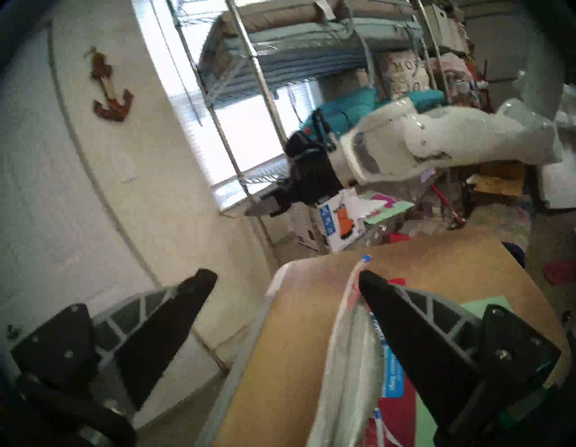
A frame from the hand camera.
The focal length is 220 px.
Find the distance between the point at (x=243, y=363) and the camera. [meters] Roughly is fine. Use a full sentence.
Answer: Relative to the camera, the point at (x=243, y=363) sits at a depth of 0.33 m.
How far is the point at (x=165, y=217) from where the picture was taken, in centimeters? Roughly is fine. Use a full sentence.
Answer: The distance between the lens and the point at (x=165, y=217) is 90 cm.
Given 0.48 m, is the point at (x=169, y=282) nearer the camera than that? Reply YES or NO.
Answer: NO.
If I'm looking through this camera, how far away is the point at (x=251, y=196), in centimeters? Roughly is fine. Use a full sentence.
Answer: From where the picture was taken, the point at (x=251, y=196) is about 104 cm away.
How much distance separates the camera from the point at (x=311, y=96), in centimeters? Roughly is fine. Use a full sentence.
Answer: The point at (x=311, y=96) lies at roughly 135 cm from the camera.
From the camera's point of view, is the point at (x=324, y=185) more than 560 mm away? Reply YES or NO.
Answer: NO.
